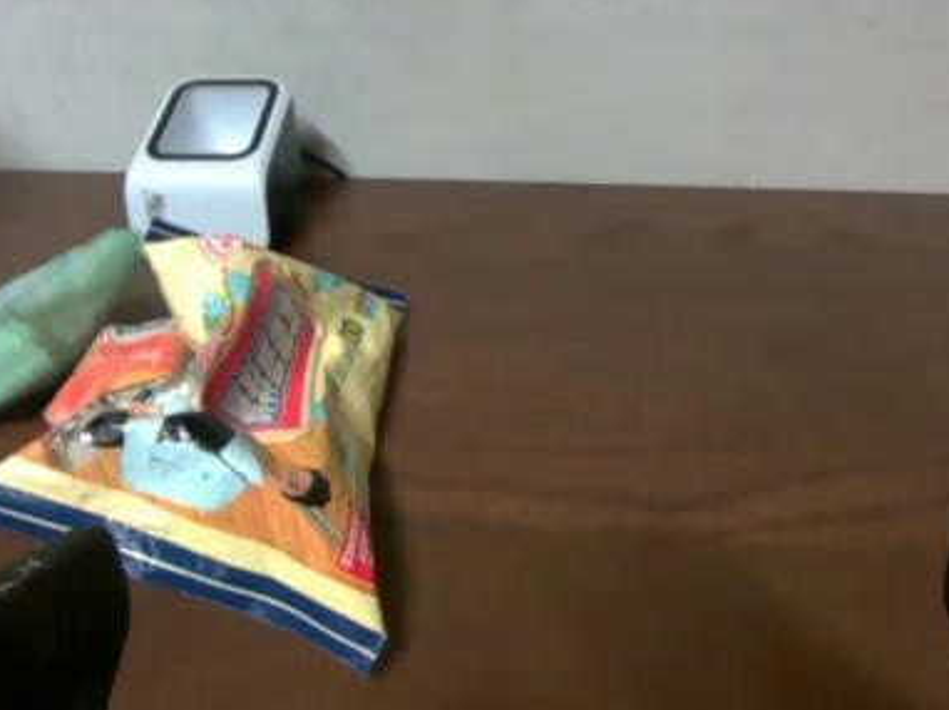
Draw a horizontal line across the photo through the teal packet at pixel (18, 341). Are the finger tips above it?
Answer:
no
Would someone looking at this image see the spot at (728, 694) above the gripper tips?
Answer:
no
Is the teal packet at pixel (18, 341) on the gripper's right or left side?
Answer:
left
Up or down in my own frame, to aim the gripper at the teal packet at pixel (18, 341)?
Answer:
down
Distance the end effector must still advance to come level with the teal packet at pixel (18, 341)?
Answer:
approximately 24 cm
